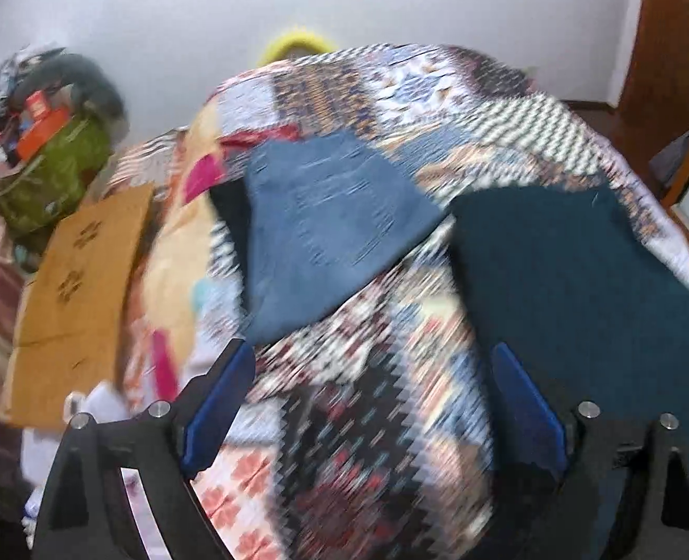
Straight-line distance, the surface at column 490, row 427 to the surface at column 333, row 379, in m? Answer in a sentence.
In the real scene, the surface at column 490, row 427 and the surface at column 333, row 379 are separated by 0.143 m, point to point.

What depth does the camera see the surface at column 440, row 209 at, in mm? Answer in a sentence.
The surface at column 440, row 209 appears at a camera distance of 301 mm.

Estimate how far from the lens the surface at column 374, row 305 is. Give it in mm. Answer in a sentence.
Measured from the camera, the surface at column 374, row 305 is 301 mm away.

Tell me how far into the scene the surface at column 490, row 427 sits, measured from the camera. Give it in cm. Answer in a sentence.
The camera is separated from the surface at column 490, row 427 by 16.9 cm.

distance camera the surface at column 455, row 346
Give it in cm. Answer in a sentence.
The surface at column 455, row 346 has a depth from the camera of 22.4 cm.

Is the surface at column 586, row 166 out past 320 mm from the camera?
yes

